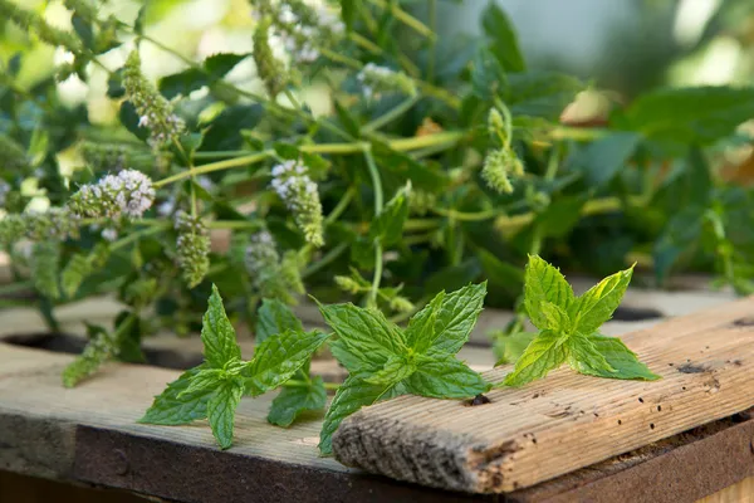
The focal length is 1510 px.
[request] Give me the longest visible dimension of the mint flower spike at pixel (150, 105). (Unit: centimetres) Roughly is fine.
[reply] roughly 4 centimeters
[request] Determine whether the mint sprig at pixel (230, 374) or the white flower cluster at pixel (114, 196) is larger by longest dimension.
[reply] the mint sprig
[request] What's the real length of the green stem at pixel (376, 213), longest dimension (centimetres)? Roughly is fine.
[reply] roughly 8 centimeters
